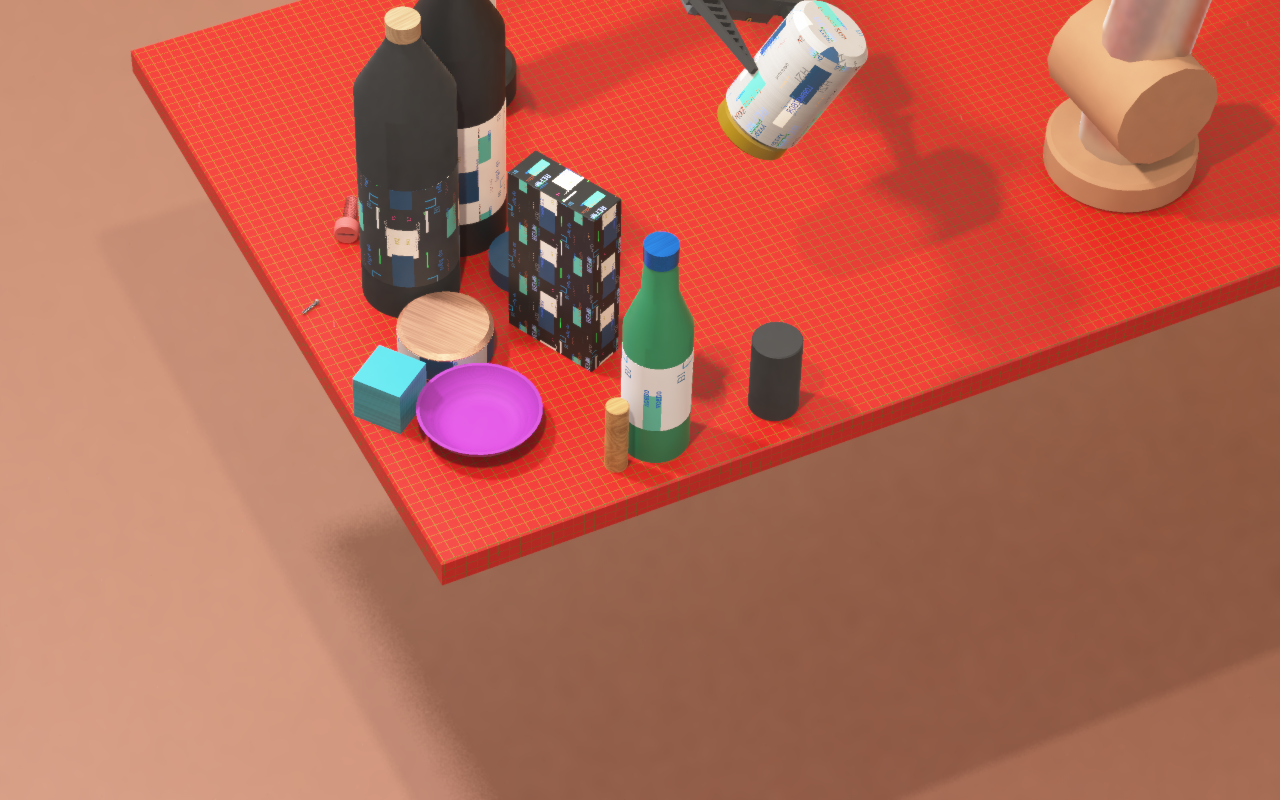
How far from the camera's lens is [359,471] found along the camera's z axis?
4211 millimetres

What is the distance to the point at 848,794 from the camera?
390.5cm

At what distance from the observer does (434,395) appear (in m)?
3.158

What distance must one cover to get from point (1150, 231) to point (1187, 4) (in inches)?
8.88

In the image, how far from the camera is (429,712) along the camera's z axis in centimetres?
397.0

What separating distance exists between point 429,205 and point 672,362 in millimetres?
270

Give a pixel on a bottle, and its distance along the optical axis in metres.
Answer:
(406, 169), 3.113 metres

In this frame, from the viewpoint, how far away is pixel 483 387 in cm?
317.5

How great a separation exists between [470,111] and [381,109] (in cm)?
12.3

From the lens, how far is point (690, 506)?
4185 mm

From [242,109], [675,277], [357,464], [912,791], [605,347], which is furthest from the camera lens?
[357,464]

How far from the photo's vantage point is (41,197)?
14.808ft

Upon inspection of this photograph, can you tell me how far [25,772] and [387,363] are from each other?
3.203 feet

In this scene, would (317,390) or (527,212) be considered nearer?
(527,212)

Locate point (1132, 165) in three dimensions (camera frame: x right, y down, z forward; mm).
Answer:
(450, -214, 3351)

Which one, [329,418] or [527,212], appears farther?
[329,418]

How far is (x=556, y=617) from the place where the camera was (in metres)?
4.066

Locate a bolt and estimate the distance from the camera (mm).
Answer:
(348, 222), 3294 mm

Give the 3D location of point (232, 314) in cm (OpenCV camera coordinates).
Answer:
(-48.7, -10.2, 438.1)
